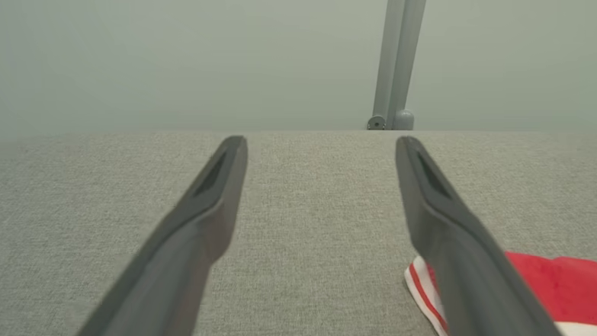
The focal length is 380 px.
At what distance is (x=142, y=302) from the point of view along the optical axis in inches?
2.52

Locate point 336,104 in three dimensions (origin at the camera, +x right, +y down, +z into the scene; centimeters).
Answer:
(7.6, -12.5, 71.6)

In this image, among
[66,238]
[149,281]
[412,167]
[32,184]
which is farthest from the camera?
[32,184]

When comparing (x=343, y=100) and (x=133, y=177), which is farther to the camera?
(x=343, y=100)

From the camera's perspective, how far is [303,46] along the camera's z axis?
2.128 feet

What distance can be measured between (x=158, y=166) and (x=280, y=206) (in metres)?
0.13

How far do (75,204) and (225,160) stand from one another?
0.26m

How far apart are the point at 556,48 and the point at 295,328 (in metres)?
0.76

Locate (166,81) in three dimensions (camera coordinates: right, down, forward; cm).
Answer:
(-23.8, -15.9, 67.1)

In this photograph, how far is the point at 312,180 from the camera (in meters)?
0.33

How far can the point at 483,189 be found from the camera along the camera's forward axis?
0.32 m

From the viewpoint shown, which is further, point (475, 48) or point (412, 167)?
point (475, 48)

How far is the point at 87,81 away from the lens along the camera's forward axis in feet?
2.18

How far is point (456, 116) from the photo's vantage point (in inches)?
29.81

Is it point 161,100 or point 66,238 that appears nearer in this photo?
point 66,238

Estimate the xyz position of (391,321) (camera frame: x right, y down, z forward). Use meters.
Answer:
(0.054, 0.088, 0.222)

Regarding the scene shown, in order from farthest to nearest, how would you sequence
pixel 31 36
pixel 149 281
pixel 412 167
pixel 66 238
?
pixel 31 36
pixel 66 238
pixel 412 167
pixel 149 281

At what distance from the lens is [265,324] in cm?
22.0

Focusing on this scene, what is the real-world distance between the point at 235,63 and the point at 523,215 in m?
0.52

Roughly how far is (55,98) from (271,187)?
0.57 meters

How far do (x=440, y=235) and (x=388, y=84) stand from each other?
66.4cm

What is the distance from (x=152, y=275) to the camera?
0.07 meters

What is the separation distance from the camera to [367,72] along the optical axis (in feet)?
2.24
